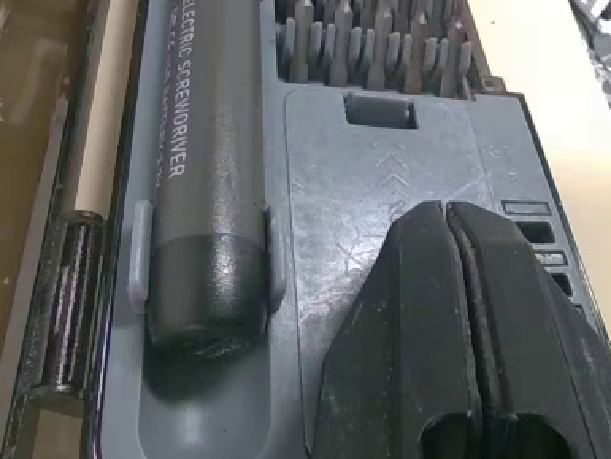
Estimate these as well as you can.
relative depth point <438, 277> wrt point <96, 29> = -0.054 m
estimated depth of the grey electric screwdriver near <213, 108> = 0.095 m
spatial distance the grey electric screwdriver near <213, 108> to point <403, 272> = 0.040 m
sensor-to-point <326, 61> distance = 0.121 m
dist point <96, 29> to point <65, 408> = 0.074 m
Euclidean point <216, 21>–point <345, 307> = 0.052 m
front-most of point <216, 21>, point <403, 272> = Point <403, 272>
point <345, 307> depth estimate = 0.092 m
